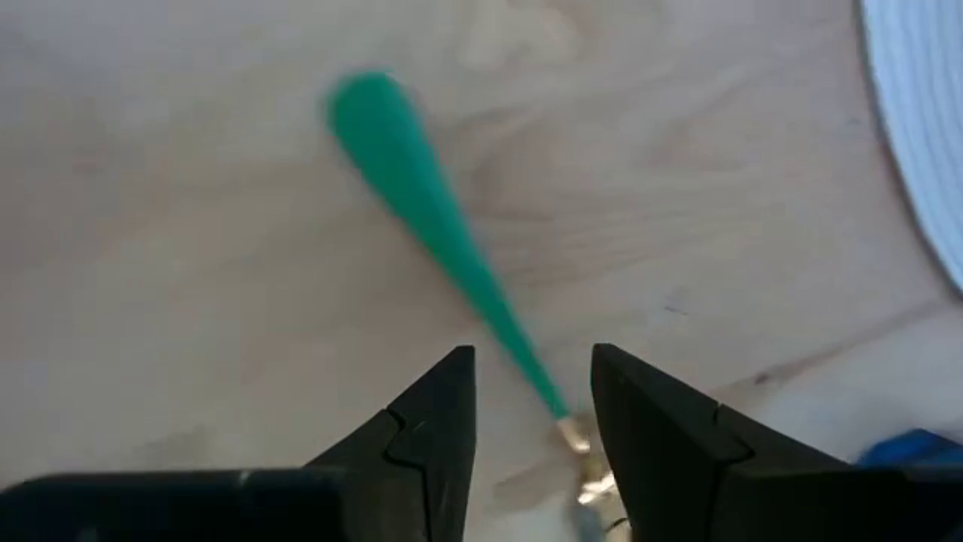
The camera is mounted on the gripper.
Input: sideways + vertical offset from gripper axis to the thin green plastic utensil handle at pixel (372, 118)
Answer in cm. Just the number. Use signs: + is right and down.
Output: [-3.5, -5.1]
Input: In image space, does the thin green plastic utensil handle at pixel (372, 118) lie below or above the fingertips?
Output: above
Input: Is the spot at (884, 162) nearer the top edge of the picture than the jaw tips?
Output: yes
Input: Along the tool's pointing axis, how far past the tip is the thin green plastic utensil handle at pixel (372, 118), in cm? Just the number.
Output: 1.4
